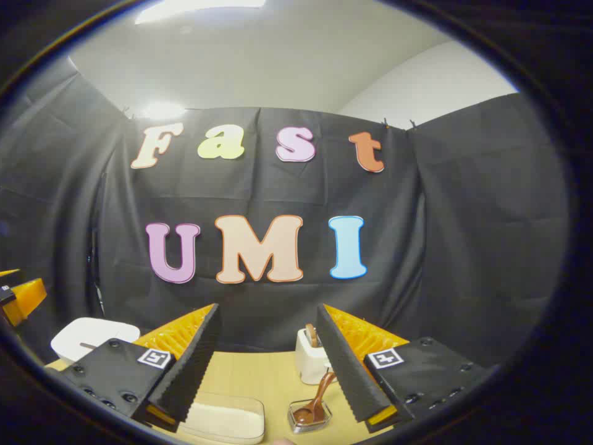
1. Please report the distance between the lens and the white chopstick holder at (310, 361). Tell me briefly.
Somewhere near 42.1 cm.
2. Which would the camera see as farther away: point (407, 127) or point (350, 170)? Answer in a sentence.
Point (407, 127) is the farther one.
3. I need to know: is point (167, 159) over 160 cm from the camera?
nope
4. Say the depth of point (353, 193). Answer in a sentence.
That's 100.3 cm.
5. Using depth, how far is the white chopstick holder at (310, 361) from point (167, 159)? Tell me briefly.
Close to 107.7 cm.
6. Quick one: point (319, 366) nearer the lens than point (259, 117)?
yep
7. Would you say point (191, 111) sits under 60 cm away from the camera?
nope
8. Could you work out the distance between point (259, 117) and point (353, 193)? Tell me briefly.
approx 71.1 cm
